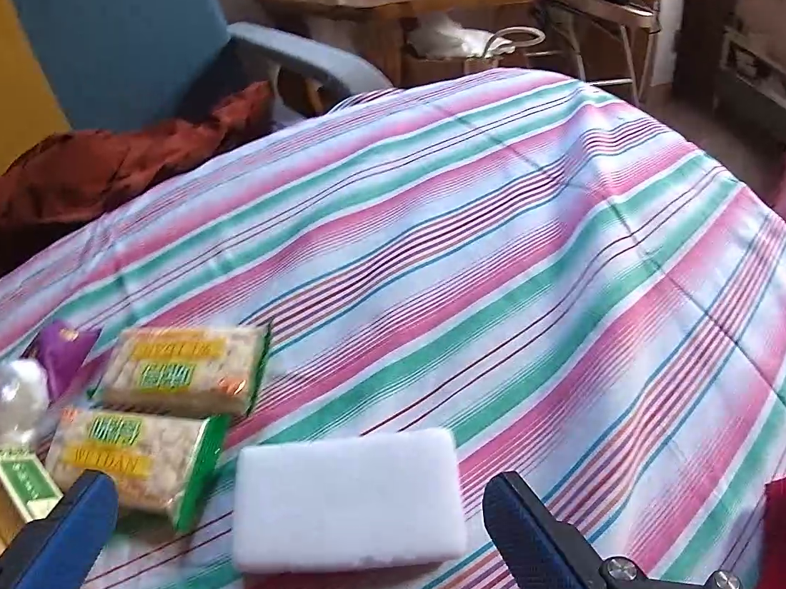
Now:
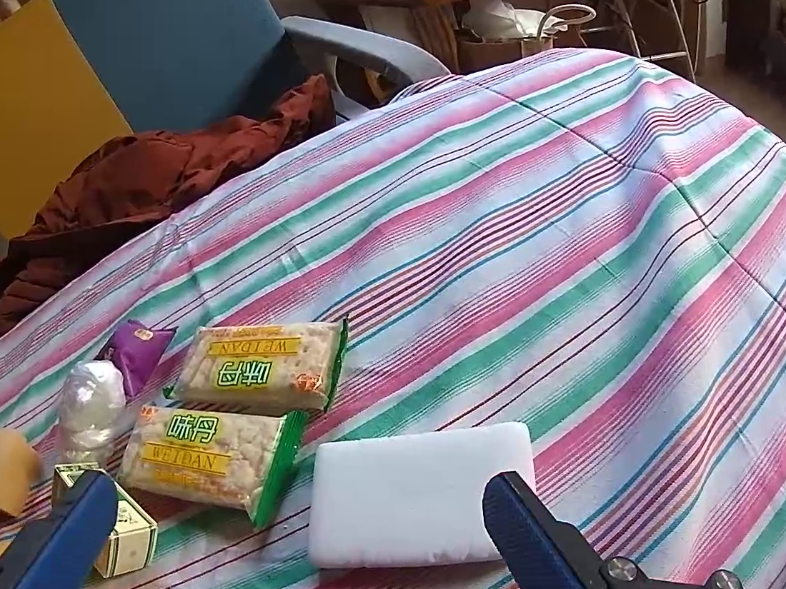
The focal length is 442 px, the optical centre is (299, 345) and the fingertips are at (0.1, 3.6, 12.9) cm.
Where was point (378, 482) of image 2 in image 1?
[301, 487]
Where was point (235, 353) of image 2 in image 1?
[158, 356]
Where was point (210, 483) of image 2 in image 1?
[131, 487]
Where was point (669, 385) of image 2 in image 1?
[596, 393]
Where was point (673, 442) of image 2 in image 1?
[600, 448]
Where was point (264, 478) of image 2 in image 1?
[186, 482]
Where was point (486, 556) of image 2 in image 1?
[413, 560]
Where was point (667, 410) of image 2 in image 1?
[594, 418]
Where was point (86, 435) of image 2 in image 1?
[9, 436]
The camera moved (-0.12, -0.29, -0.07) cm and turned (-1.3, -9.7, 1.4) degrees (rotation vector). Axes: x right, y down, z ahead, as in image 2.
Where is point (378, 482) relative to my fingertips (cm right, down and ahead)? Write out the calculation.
Same point in image 1: (301, 487)
Lens distortion: small
With the camera's turn undone = (301, 487) rotated by (1.3, 9.7, -1.4) degrees = (380, 477)
Shift in y = 477 − 482 = -5 px, too small to triangulate
Depth ≈ 17.7 cm
Right of the camera ≈ 3.3 cm
Down from the camera ≈ 5.8 cm
From the fingertips = (right, down, depth) − fingertips = (3.3, 5.8, 17.7) − (0.1, 3.6, 12.9) = (3.2, 2.2, 4.8) cm
Between the fingers? no
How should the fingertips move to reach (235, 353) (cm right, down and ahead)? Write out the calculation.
Same point in image 1: (158, 356)
Lens distortion: small
With the camera's turn undone = (158, 356) rotated by (1.3, 9.7, -1.4) degrees = (237, 348)
Shift in y = 348 − 353 = -5 px, too small to triangulate
Depth ≈ 24.8 cm
Right of the camera = (x − centre x) × depth ÷ focal length = (235 − 299) × 24.8 ÷ 442 = -3.6 cm
Down from the camera = (y − centre y) × depth ÷ focal length = (353 − 345) × 24.8 ÷ 442 = 0.4 cm
From the fingertips = (right, down, depth) − fingertips = (-3.6, 0.4, 24.8) − (0.1, 3.6, 12.9) = (-3.7, -3.2, 11.9) cm
Between the fingers? no
